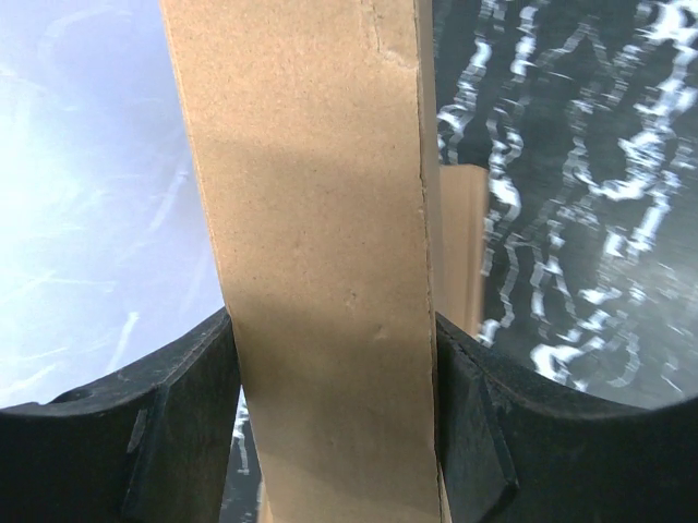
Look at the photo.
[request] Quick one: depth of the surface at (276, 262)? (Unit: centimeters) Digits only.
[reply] 10.8
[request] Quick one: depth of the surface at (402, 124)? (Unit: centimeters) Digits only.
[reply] 8.9
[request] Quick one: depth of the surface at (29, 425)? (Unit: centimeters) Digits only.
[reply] 4.4
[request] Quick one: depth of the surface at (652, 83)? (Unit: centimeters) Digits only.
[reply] 29.4
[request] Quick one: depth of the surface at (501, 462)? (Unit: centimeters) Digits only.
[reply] 7.3
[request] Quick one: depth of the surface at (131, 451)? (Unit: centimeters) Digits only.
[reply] 6.3
